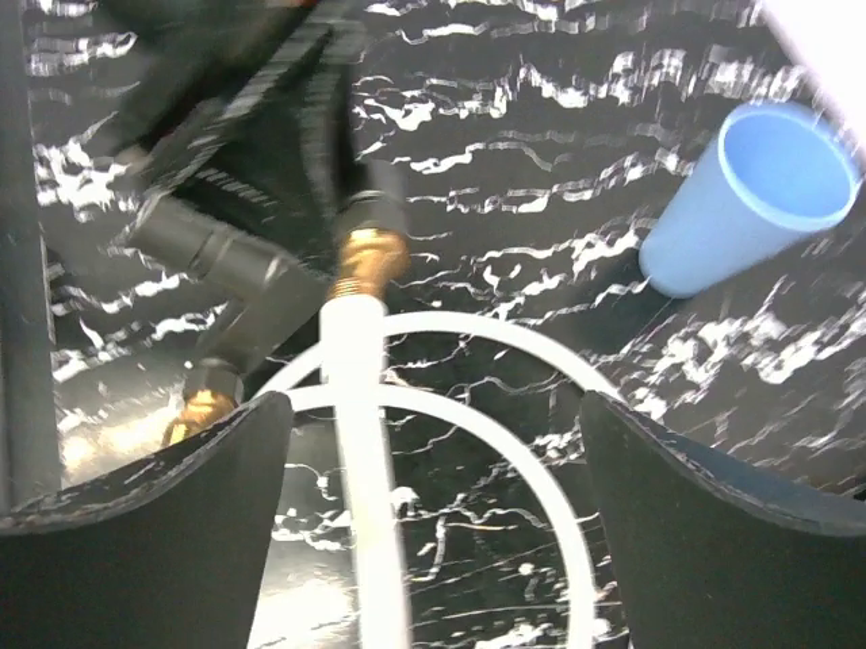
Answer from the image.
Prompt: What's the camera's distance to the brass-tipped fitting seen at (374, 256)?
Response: About 19.9 centimetres

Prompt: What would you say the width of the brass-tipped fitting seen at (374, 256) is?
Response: About 2.7 centimetres

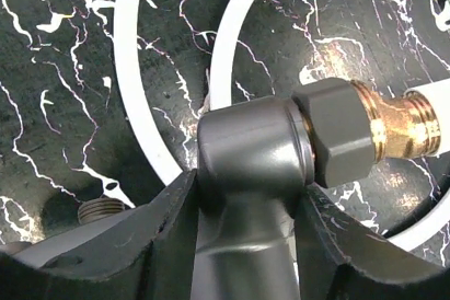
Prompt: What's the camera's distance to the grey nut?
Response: About 11.0 centimetres

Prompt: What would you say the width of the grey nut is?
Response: About 1.6 centimetres

